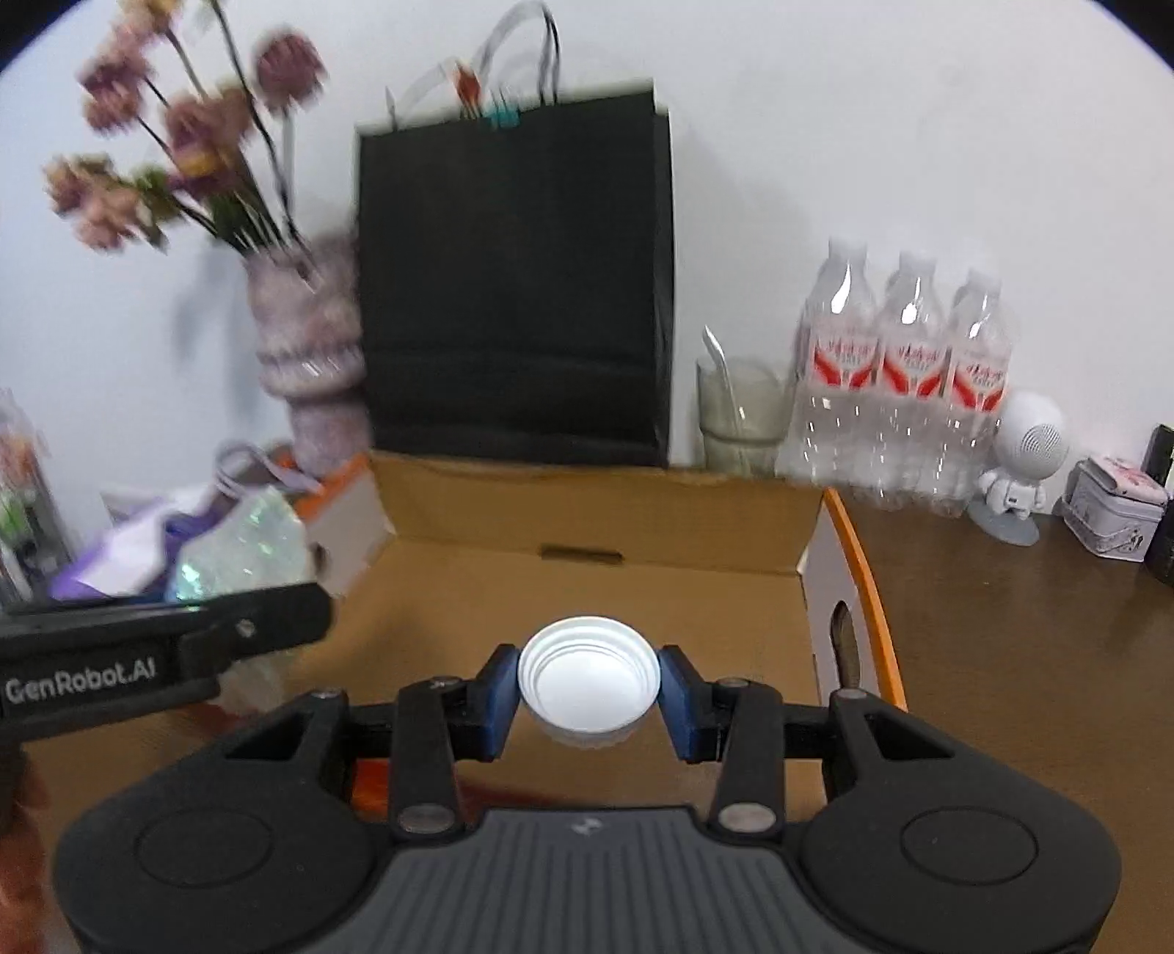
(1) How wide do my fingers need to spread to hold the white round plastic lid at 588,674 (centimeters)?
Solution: 3.2 cm
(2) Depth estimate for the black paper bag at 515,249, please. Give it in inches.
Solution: 14.0 in
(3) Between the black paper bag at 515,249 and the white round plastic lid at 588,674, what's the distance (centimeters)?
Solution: 33.5 cm
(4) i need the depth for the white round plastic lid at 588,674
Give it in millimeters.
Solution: 122 mm
